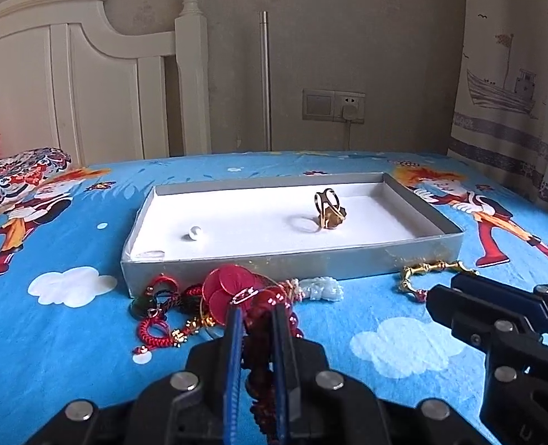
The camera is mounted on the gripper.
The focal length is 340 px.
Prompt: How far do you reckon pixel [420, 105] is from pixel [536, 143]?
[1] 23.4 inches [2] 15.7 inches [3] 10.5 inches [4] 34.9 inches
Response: 2

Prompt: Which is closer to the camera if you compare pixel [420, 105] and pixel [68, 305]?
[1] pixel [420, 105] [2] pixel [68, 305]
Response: 2

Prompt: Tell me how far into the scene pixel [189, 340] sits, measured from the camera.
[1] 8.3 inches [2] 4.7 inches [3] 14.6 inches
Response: 1

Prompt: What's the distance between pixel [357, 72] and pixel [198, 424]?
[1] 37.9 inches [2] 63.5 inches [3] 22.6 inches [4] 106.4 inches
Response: 1

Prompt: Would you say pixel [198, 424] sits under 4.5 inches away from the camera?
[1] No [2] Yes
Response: 2

